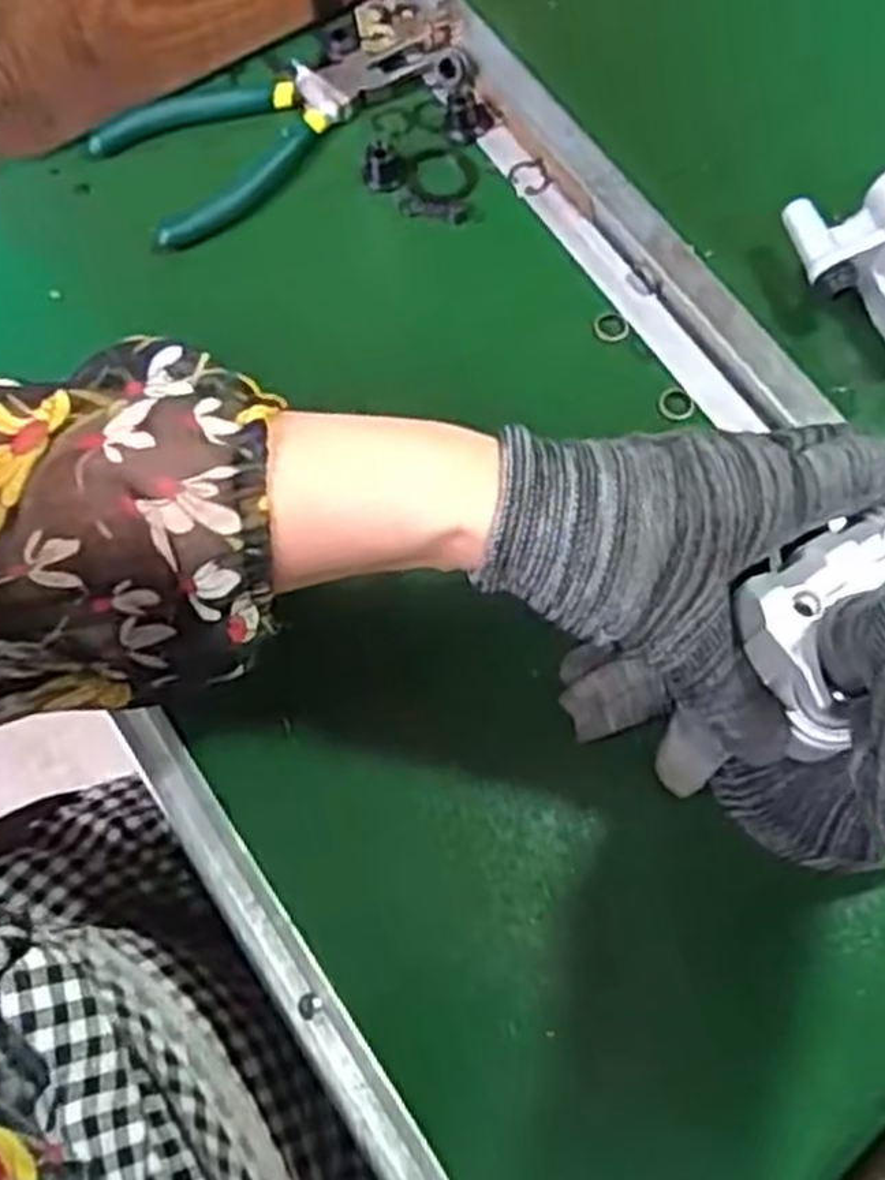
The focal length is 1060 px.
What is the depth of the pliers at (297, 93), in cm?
48.7
